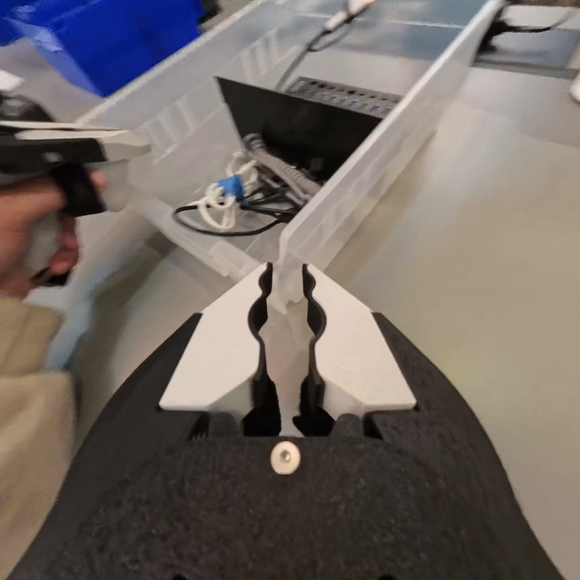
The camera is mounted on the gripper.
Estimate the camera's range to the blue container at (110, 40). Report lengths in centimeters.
43.7 centimeters

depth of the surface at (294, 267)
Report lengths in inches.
5.7 inches

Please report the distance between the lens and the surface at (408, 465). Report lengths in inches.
1.9 inches

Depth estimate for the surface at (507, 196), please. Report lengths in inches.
8.6 inches

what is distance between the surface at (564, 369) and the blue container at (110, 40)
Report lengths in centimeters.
75.8 centimeters

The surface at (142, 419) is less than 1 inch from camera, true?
No

